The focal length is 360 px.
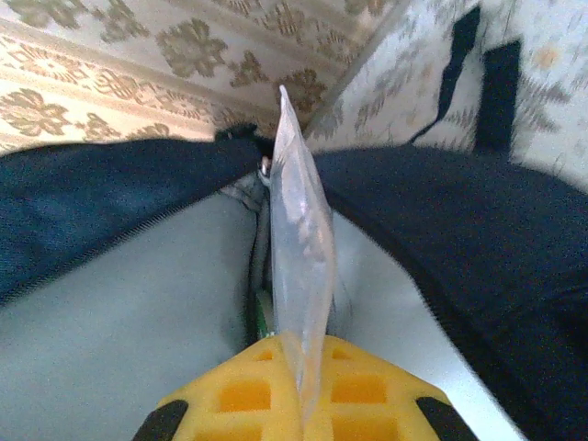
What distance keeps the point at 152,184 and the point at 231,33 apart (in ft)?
0.865

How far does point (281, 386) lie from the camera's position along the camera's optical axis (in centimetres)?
6.8

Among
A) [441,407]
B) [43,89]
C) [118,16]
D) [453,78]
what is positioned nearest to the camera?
[441,407]

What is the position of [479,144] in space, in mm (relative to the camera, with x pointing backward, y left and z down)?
(-263, -135, -56)

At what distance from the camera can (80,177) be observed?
160mm

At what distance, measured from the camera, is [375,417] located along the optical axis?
0.058 meters

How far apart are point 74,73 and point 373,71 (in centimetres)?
31.2

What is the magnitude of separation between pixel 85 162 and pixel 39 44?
0.270 m

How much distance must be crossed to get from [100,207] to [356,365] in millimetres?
137

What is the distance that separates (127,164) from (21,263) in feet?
0.199

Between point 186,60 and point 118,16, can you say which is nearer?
point 118,16

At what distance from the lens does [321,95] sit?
0.462m

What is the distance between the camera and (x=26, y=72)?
358 millimetres

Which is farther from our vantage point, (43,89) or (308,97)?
(308,97)

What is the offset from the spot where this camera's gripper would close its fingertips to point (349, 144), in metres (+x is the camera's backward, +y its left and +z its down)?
(-0.297, -0.056, -0.118)

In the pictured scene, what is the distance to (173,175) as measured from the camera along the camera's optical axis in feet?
0.609

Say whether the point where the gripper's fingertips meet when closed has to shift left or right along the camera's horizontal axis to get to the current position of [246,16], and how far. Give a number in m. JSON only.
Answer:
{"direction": "left", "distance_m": 0.052}

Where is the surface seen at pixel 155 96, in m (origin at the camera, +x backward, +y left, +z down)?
(-0.412, 0.163, -0.144)

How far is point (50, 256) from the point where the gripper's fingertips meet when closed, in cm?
12.0

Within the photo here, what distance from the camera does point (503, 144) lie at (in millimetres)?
250

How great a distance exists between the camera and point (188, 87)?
0.412 m

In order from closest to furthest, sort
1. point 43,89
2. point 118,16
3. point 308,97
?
point 118,16 < point 43,89 < point 308,97

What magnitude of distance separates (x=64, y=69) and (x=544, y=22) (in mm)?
424

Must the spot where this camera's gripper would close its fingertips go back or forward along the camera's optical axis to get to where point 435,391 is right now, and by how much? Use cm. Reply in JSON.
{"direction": "back", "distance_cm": 2.9}

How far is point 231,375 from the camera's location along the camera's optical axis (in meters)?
0.072

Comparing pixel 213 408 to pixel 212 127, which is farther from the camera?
pixel 212 127

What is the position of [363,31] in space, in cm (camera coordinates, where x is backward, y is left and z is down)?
(-40.0, -7.5, -21.1)
